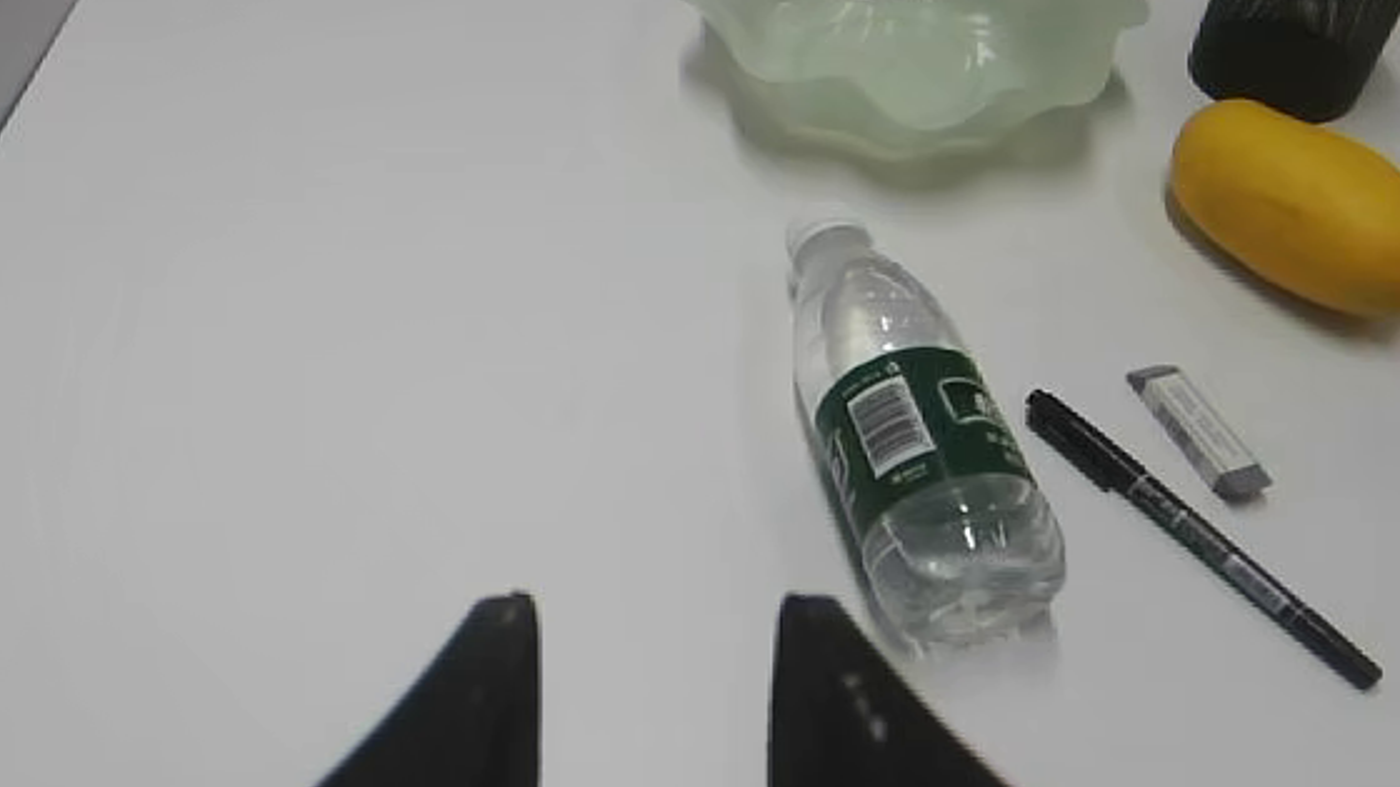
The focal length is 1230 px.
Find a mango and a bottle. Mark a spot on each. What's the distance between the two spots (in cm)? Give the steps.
Mango: pixel (1306, 203), depth ≈ 46.2 cm
Bottle: pixel (961, 545), depth ≈ 34.5 cm
Gap in the image plane ≈ 19.4 cm
Depth gap = 46.2 - 34.5 = 11.7 cm
Straight-line distance = √(gap in the image plane² + depth gap²) = √(19.4² + 11.7²) = 22.7 cm
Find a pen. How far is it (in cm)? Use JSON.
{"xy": [1088, 450], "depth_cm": 42.4}
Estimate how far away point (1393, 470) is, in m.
0.425
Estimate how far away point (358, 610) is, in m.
0.389
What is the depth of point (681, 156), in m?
0.548
